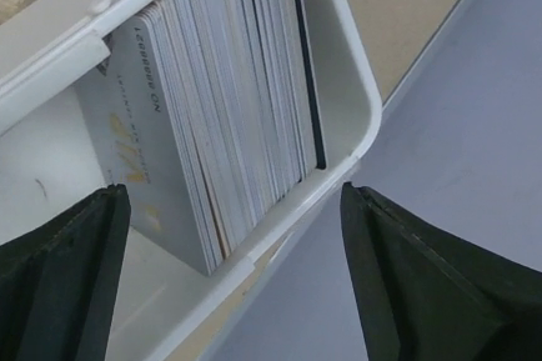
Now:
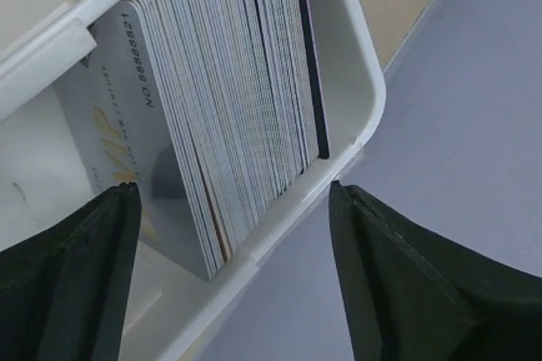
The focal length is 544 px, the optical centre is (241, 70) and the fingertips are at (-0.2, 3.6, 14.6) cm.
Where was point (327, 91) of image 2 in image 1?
[325, 105]
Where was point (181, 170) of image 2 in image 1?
[185, 173]
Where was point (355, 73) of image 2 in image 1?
[352, 89]
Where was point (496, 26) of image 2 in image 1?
[508, 51]
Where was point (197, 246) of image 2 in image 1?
[199, 244]
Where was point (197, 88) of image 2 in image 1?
[201, 97]
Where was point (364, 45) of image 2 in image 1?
[360, 63]
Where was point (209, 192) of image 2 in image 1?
[210, 195]
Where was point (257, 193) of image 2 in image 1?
[256, 198]
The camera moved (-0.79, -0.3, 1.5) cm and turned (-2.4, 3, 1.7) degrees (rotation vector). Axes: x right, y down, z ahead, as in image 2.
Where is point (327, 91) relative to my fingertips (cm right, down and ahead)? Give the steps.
Same point in image 1: (325, 105)
Lens distortion: small
Corrected for the turn = (325, 105) rotated by (2.4, -3, -1.7) degrees = (297, 80)
Shift in x = 297 - 327 = -30 px
Pixels from centre = 297 - 241 = 56 px
Depth = (focal length * move right - pixels from centre * move ahead) / shift = (544 * (-0.79) - 56 * 1.5) / (-30) = (-429.76 - 84) / (-30) = -513.76 / (-30) = 17.1 cm
Right of the camera = (x - centre x) * depth / focal length = (327 - 241) * 17.1 / 544 = 2.7 cm
Down from the camera = (y - centre y) * depth / focal length = (91 - 70) * 17.1 / 544 = 0.7 cm
Offset = (right, down, depth) - fingertips = (2.7, 0.7, 17.1) - (-0.2, 3.6, 14.6) = (2.9, -2.9, 2.5) cm
Between the fingers? no
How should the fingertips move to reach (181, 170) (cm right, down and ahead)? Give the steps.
Same point in image 1: (185, 173)
Lens distortion: small
Corrected for the turn = (185, 173) rotated by (2.4, -3, -1.7) degrees = (159, 152)
Shift in x = 159 - 181 = -22 px
Pixels from centre = 159 - 241 = -82 px
Depth = (focal length * move right - pixels from centre * move ahead) / shift = (544 * (-0.79) - (-82) * 1.5) / (-22) = (-429.76 - (-123)) / (-22) = -306.76 / (-22) = 13.9 cm
Right of the camera = (x - centre x) * depth / focal length = (181 - 241) * 13.9 / 544 = -1.5 cm
Down from the camera = (y - centre y) * depth / focal length = (170 - 70) * 13.9 / 544 = 2.6 cm
Offset = (right, down, depth) - fingertips = (-1.5, 2.6, 13.9) - (-0.2, 3.6, 14.6) = (-1.3, -1.0, -0.7) cm
Between the fingers? maybe
